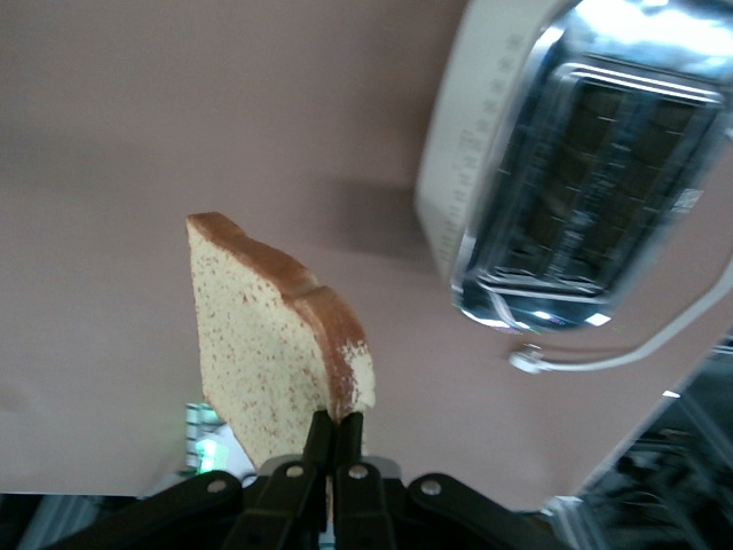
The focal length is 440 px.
Seen from the camera, of the spot at pixel (406, 390) and the spot at pixel (446, 477) the further one is the spot at pixel (406, 390).
The spot at pixel (291, 370) has a depth from the camera of 0.160 m.
Of the spot at pixel (280, 351) and the spot at pixel (48, 480), the one sitting further away is the spot at pixel (48, 480).
From where the picture was taken, the spot at pixel (394, 270) is about 0.547 m away.
